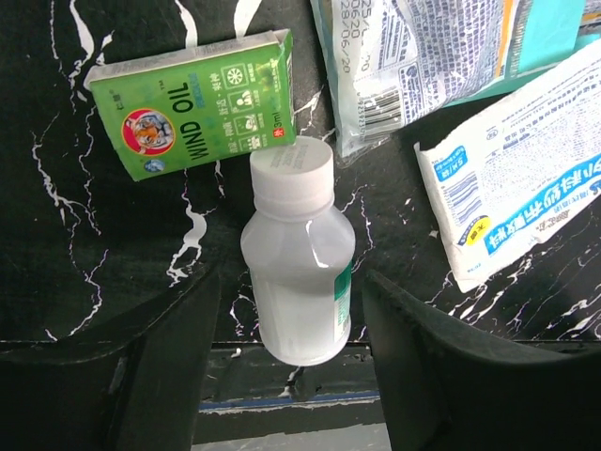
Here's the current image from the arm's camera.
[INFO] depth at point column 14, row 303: 16.0 centimetres
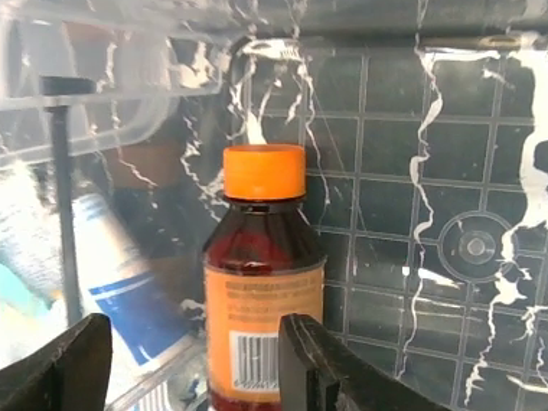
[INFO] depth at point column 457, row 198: 20.4 centimetres
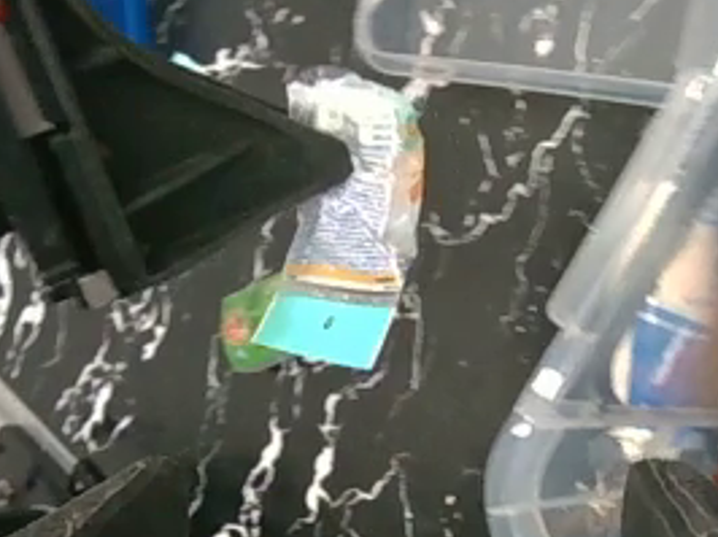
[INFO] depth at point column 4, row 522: 53.7 centimetres
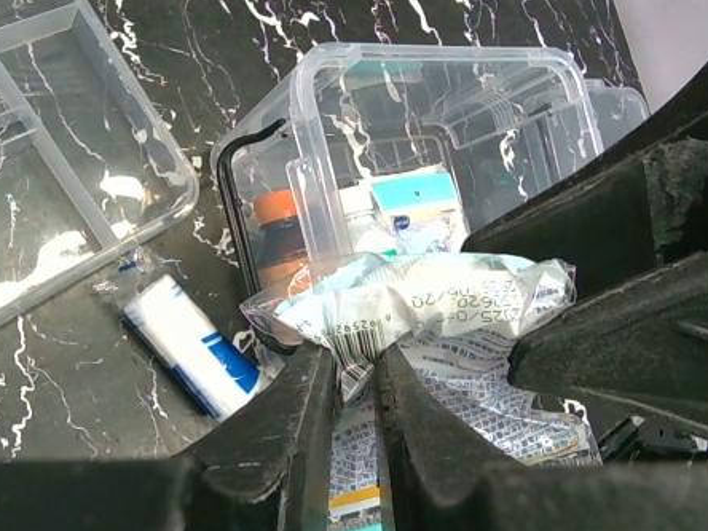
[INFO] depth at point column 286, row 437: 8.6 centimetres
